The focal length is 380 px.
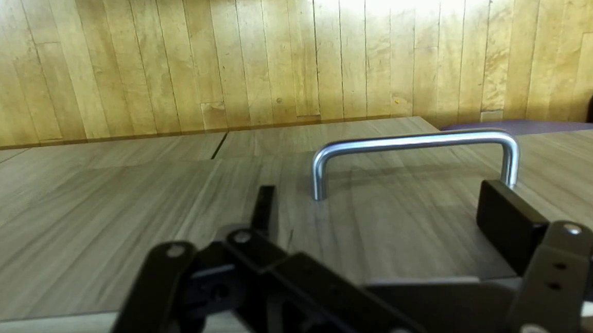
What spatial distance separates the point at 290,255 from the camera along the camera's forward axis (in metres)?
0.101

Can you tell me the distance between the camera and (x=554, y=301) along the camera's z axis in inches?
3.15

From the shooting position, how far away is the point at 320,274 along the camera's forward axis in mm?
92

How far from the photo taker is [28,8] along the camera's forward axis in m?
0.830

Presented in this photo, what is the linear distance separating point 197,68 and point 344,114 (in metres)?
0.366

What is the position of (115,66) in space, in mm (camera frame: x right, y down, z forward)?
(-413, -230, 871)

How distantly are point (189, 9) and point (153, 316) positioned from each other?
864 millimetres

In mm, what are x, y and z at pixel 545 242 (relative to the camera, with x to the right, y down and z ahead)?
(73, 22, 108)

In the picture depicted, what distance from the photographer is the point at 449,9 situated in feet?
2.797

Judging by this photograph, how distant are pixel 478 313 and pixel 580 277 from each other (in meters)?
0.026

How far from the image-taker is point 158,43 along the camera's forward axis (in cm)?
85.8

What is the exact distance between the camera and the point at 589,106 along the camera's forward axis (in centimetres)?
93.1

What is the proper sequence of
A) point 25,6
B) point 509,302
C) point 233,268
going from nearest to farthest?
point 509,302, point 233,268, point 25,6

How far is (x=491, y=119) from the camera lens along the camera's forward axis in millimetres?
947

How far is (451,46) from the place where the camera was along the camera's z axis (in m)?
0.882

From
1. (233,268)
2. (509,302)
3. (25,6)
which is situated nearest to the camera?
(509,302)

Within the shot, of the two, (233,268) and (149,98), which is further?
(149,98)

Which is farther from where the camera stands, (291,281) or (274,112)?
(274,112)

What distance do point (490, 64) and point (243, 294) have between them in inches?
37.91

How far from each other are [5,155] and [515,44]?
1.117 metres

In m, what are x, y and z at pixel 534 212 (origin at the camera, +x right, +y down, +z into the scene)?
(0.082, 0.016, 0.128)

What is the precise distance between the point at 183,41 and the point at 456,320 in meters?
0.885
